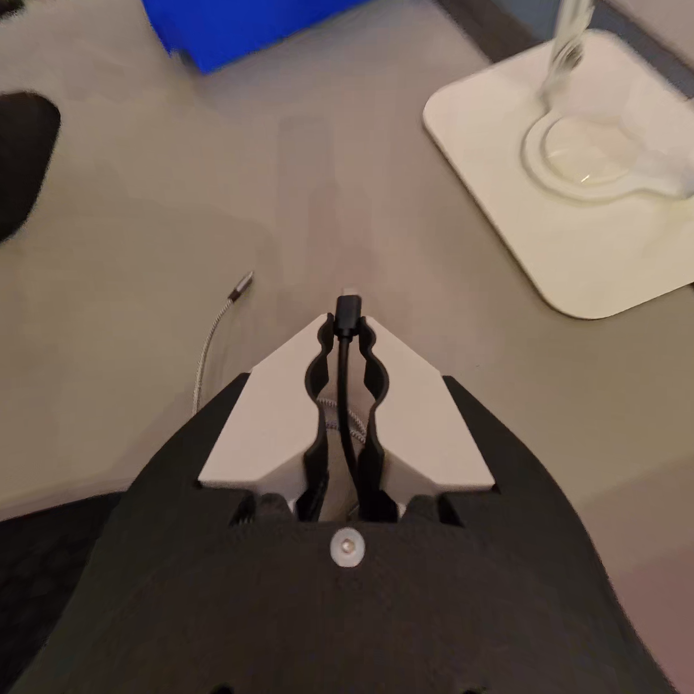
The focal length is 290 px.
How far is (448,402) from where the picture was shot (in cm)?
8.4

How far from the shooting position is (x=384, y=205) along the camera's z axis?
9.09 inches

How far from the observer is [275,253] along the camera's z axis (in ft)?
0.76

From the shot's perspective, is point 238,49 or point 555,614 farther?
point 238,49

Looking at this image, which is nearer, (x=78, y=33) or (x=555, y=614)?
(x=555, y=614)

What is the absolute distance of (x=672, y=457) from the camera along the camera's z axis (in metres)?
0.16

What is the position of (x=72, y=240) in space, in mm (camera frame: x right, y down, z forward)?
(-247, -96, 262)

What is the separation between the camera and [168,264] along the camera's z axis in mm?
242

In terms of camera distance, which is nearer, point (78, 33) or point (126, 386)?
point (126, 386)

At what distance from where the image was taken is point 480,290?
0.664 feet

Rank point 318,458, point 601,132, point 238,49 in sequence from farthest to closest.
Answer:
point 238,49, point 601,132, point 318,458

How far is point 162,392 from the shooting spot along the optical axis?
0.698ft

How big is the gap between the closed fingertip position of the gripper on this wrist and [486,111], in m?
0.23

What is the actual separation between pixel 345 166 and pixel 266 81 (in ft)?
0.46

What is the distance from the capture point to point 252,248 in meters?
0.24

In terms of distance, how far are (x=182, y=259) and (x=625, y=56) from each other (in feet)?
1.29

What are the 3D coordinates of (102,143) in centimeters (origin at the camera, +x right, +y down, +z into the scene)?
(-24.5, -20.4, 29.2)

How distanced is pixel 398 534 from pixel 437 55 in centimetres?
37.6

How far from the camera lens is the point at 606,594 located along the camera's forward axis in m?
0.05

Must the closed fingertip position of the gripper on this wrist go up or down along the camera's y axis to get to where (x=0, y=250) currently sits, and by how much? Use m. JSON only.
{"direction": "up", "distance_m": 0.074}

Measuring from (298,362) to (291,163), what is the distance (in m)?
0.23

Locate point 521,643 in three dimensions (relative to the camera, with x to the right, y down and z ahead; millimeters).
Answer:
(24, 41, 40)

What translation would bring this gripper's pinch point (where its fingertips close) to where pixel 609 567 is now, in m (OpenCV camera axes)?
(0.138, 0.131, 0.001)

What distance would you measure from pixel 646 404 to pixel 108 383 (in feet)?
1.18

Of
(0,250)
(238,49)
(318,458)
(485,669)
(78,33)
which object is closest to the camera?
(485,669)

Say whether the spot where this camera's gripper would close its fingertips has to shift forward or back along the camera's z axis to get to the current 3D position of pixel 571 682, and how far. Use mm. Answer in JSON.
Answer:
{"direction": "back", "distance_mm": 115}

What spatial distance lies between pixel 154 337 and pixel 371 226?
19.0 centimetres
